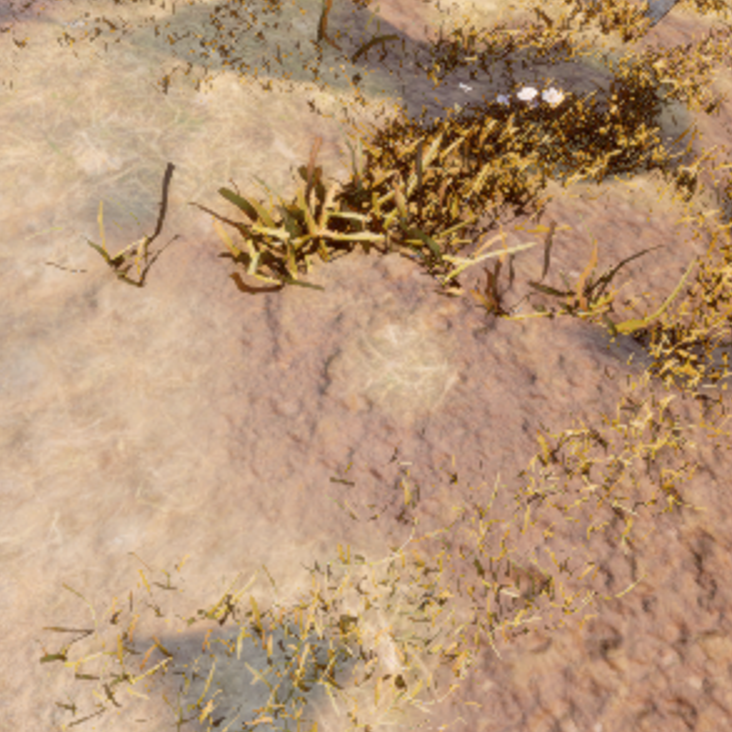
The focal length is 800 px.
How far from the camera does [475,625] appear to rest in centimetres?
590

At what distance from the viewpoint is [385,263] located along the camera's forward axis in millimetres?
7883

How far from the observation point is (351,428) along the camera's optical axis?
22.2ft

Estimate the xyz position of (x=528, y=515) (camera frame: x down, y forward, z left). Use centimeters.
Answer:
(115, 619, -129)

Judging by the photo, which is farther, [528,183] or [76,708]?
[528,183]

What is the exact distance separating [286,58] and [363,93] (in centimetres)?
104

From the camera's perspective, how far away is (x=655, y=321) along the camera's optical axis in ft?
25.3

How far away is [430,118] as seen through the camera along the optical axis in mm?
8896

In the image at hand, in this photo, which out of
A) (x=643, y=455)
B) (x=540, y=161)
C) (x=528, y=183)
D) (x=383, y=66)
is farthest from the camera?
(x=383, y=66)

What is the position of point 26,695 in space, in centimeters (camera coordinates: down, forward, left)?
(198, 560, 198)

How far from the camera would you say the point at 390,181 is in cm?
851

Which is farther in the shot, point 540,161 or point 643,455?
point 540,161

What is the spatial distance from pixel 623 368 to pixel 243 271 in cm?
366

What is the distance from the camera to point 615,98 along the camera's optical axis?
9.32m

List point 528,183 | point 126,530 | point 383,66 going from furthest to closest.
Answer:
1. point 383,66
2. point 528,183
3. point 126,530

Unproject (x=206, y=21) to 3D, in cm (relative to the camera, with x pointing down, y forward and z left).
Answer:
(-422, 997, 186)

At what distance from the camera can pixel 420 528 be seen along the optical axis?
248 inches

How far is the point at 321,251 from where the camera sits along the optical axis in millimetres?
7727

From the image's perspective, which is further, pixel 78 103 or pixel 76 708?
pixel 78 103

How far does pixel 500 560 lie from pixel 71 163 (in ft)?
18.4

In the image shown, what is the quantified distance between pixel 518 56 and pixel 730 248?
386cm

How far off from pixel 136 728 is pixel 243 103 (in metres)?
6.27

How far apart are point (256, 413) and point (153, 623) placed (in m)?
1.70
